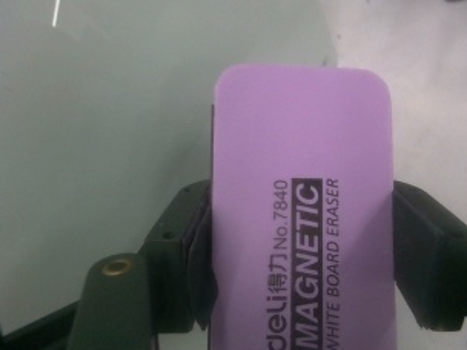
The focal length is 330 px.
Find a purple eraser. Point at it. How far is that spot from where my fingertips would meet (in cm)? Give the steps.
Where the fingertips would meet: pixel (294, 206), depth ≈ 11.4 cm
Purple eraser: pixel (303, 315), depth ≈ 7.5 cm
Ahead = object depth - fingertip depth = 7.5 - 11.4 = -3.9 cm
Right of the fingertips ≈ -0.1 cm
Down from the fingertips ≈ 2.2 cm
Distance = sqrt(ahead^2 + right^2 + down^2) = sqrt((-3.9)^2 + (-0.1)^2 + 2.2^2) = 4.5 cm
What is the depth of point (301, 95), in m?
0.083
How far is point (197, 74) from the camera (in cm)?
13.2
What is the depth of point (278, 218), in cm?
7.8
